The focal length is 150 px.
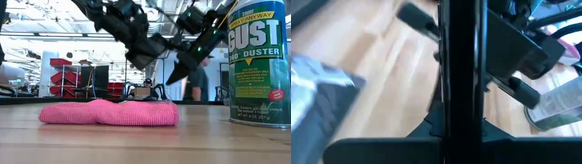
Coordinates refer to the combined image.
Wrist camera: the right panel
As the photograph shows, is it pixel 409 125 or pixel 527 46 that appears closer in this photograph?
pixel 527 46

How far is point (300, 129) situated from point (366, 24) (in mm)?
243

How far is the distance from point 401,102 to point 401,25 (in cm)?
20.6

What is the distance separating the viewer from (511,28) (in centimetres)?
10.0

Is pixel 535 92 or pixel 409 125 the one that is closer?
pixel 535 92

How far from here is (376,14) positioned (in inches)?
14.30

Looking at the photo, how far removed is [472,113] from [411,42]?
12.54 inches

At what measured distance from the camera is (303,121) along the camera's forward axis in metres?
0.205

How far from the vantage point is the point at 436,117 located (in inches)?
2.96

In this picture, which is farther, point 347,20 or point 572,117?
point 347,20

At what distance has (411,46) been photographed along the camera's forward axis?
0.339m

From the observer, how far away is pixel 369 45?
0.309m

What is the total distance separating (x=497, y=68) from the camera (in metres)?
0.114

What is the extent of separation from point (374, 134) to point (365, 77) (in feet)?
0.344

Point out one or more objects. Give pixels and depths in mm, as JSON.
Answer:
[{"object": "thin black phone", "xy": [461, 68], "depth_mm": 53}]

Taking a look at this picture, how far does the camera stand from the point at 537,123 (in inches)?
12.01

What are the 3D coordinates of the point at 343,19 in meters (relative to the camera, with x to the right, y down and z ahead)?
(-0.212, -0.141, 0.326)

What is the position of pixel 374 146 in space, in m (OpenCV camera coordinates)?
(-0.015, 0.015, 0.034)
